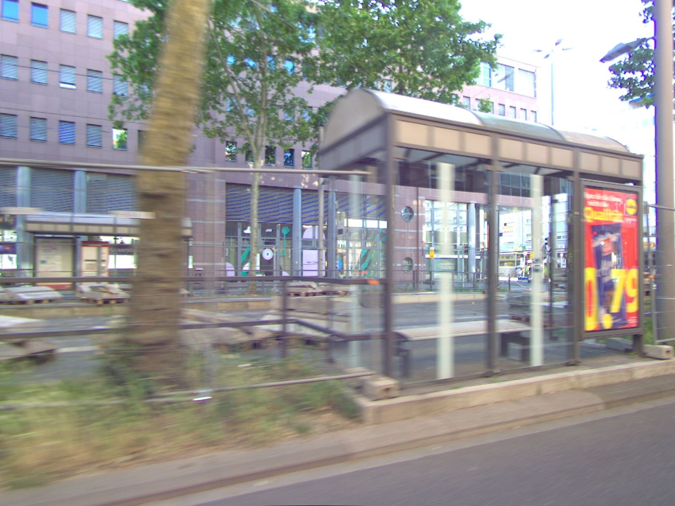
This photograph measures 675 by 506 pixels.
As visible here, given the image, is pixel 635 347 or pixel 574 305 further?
pixel 635 347

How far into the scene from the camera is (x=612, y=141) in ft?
19.0

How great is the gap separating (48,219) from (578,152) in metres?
14.7

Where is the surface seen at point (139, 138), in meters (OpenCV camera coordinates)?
(-1.68, -0.92, 3.43)

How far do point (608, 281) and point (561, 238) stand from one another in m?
0.96

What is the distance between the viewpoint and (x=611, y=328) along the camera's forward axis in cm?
539

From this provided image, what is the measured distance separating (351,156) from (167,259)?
224 centimetres

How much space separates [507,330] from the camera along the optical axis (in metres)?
5.43

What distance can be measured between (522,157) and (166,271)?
12.9ft

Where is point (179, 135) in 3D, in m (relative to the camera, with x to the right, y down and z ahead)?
(-1.41, -1.00, 3.62)

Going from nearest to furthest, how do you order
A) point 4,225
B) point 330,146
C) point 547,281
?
1. point 330,146
2. point 547,281
3. point 4,225

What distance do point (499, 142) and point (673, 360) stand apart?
3.79 m

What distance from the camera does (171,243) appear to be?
3431mm

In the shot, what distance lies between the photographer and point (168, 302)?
3385 millimetres

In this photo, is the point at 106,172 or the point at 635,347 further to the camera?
the point at 106,172

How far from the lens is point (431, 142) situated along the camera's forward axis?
4.16 metres

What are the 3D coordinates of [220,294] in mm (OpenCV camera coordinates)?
(-3925, 1346, 13693)

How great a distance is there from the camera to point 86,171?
2413cm

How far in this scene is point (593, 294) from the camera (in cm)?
525

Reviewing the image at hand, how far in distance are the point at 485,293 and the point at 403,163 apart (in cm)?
221

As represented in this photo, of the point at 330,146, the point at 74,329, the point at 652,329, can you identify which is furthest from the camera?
the point at 74,329

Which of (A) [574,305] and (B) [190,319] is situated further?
(B) [190,319]

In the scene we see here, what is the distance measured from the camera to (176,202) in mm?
3232
